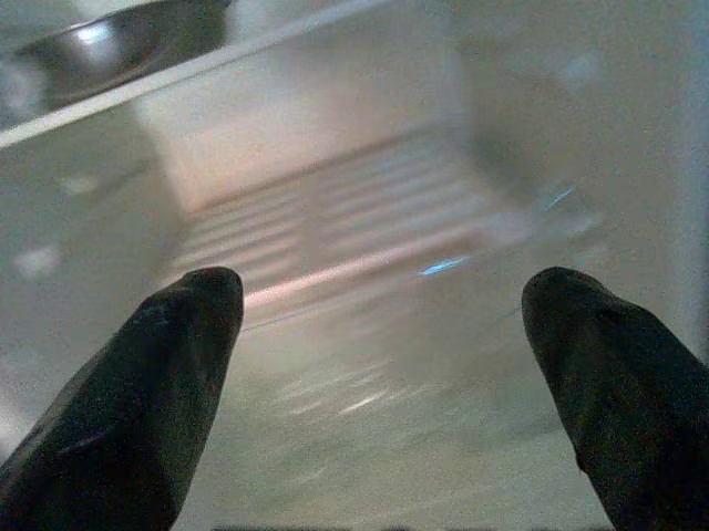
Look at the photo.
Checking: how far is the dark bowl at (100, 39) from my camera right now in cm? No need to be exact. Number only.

25

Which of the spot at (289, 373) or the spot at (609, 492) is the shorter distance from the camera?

spot at (609, 492)

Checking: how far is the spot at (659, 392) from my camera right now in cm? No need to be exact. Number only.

6

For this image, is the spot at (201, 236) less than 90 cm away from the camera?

yes

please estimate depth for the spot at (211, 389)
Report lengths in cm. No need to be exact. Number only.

8

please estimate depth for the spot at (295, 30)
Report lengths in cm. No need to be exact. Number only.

25

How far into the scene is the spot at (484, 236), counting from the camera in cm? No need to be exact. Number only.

31

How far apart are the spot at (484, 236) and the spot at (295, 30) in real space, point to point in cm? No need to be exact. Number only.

17

